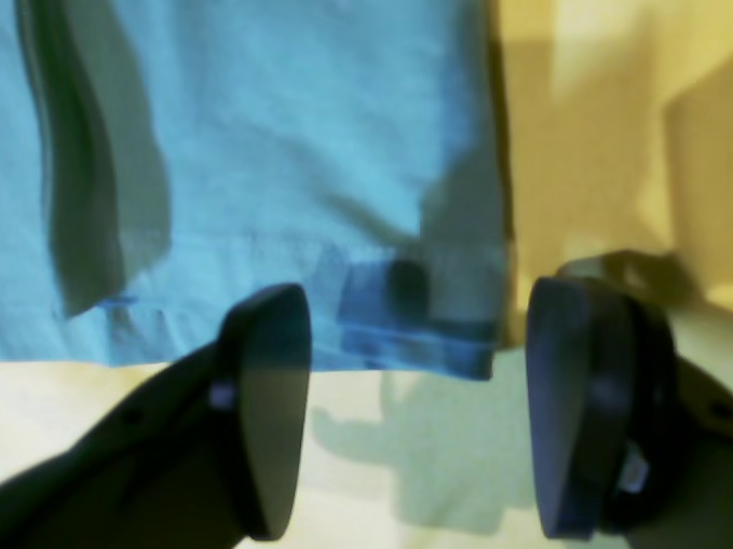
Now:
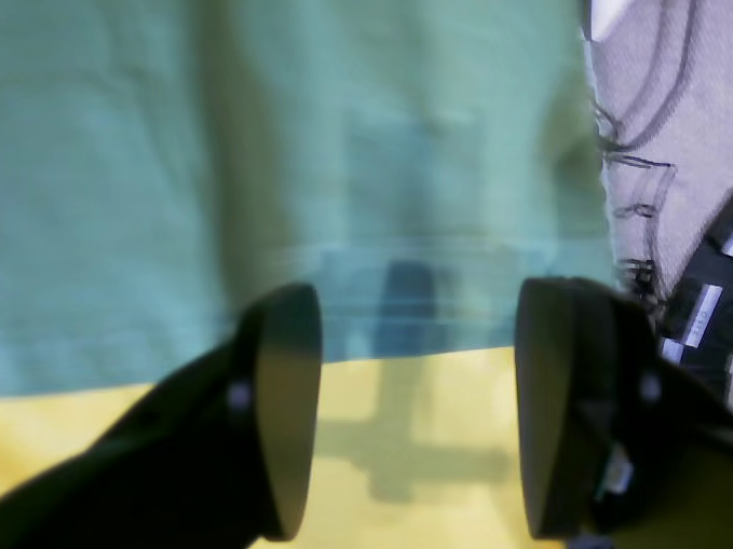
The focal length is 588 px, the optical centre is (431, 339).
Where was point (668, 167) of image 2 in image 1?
out of view
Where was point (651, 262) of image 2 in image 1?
out of view
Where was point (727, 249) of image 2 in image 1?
out of view
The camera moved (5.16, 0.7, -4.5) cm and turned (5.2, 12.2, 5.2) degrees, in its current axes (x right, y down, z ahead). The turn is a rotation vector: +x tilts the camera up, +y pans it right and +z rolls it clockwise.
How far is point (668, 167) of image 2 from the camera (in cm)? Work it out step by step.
Match in image 1: out of view, so can't triangulate
Depth by eye ≈ 86.0 cm
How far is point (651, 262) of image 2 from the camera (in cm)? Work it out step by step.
Match in image 1: out of view, so can't triangulate
Depth by eye ≈ 90.8 cm
